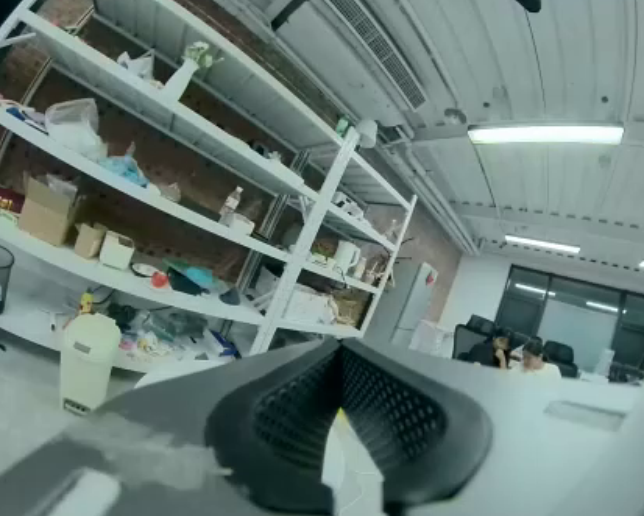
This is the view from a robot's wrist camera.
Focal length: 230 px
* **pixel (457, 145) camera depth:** 221 cm
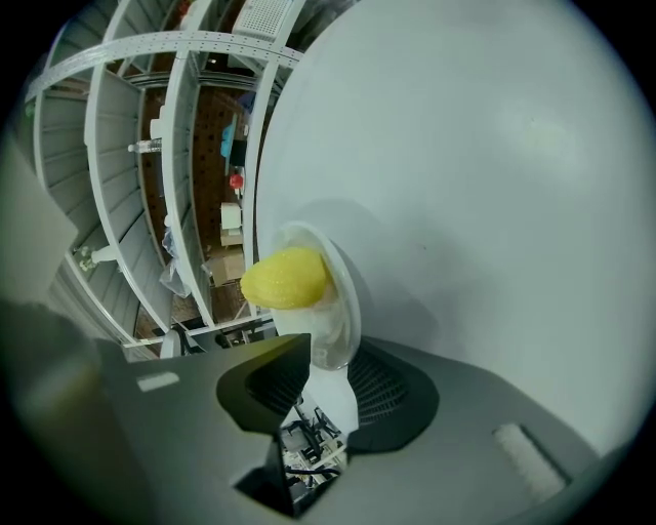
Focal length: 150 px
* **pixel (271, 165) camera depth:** 19 cm
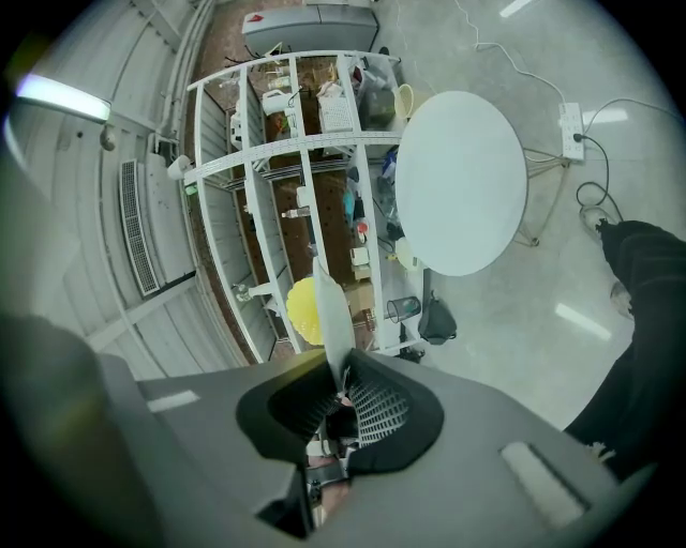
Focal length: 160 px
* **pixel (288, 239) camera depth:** 168 cm
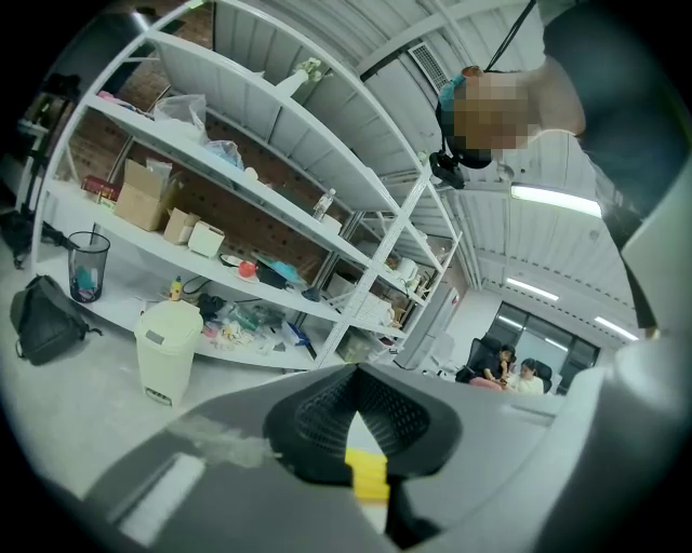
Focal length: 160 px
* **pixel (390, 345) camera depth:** 146 cm
